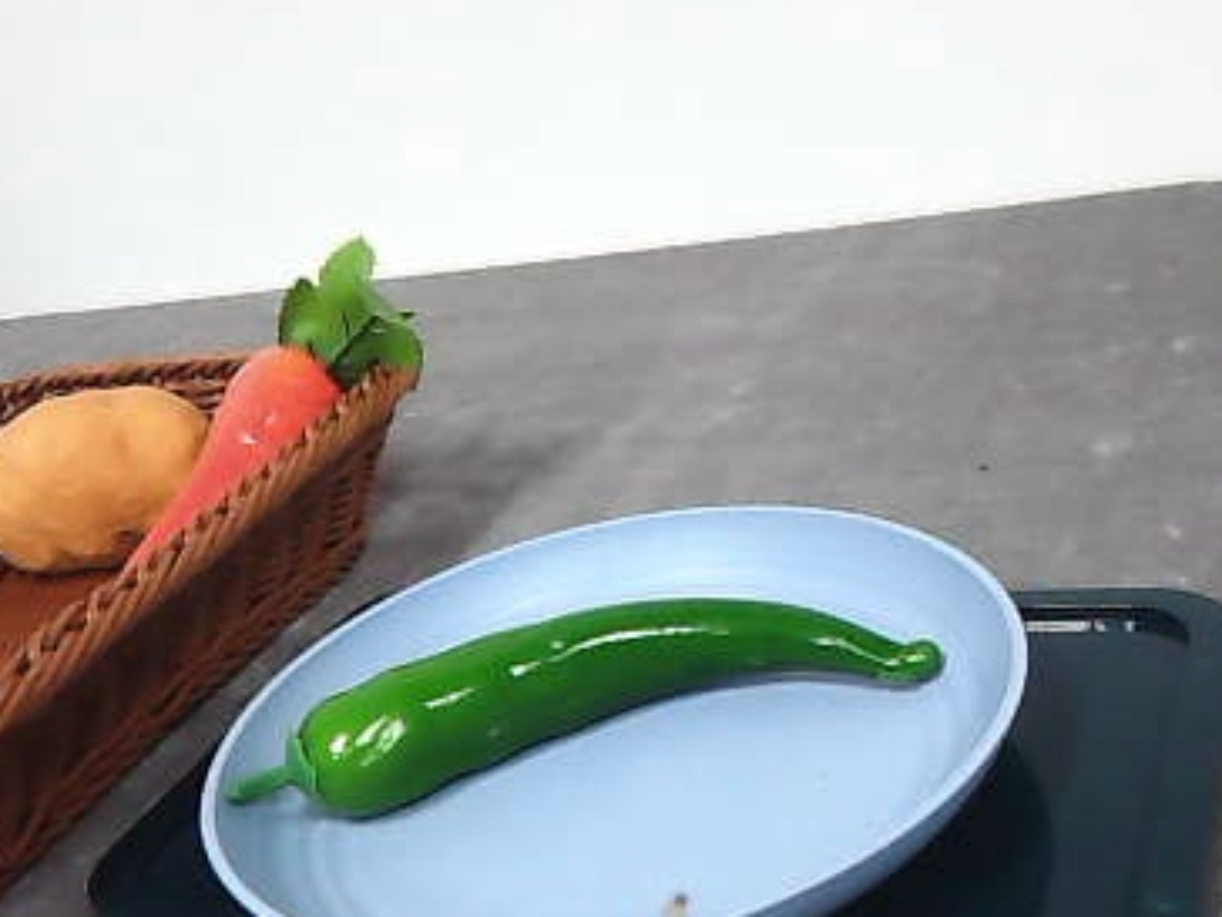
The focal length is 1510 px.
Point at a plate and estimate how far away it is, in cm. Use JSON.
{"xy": [767, 801], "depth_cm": 35.7}
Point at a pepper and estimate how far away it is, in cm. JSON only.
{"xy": [461, 710], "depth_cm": 37.7}
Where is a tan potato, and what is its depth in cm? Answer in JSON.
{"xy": [78, 468], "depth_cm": 50.9}
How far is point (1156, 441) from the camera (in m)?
0.482
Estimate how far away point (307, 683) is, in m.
0.403
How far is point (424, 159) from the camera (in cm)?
80.3
